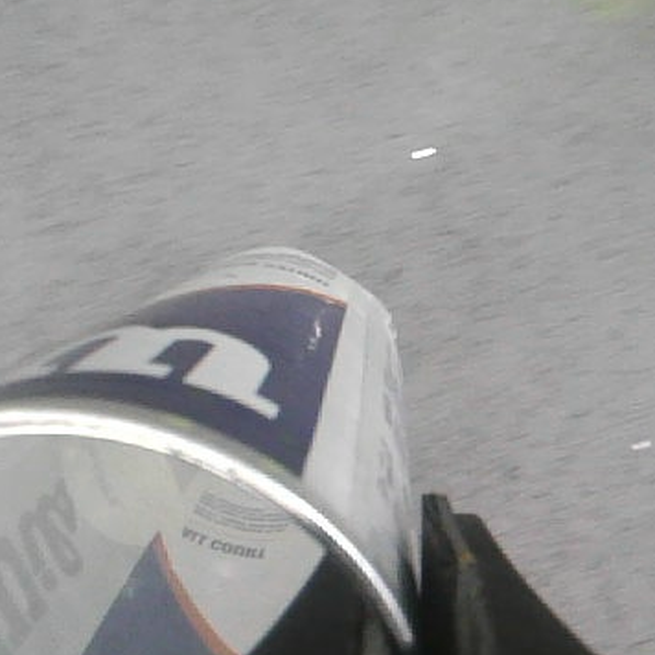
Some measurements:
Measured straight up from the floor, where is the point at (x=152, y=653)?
6.3 inches

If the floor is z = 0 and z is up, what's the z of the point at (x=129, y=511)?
6.0 inches

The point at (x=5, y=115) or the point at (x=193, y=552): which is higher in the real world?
the point at (x=193, y=552)

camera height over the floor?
12.9 inches

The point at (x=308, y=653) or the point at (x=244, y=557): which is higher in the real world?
the point at (x=308, y=653)

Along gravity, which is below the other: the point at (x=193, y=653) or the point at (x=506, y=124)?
the point at (x=506, y=124)

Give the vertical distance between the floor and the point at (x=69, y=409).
9.1 inches

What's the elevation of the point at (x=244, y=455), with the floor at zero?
9.2 inches

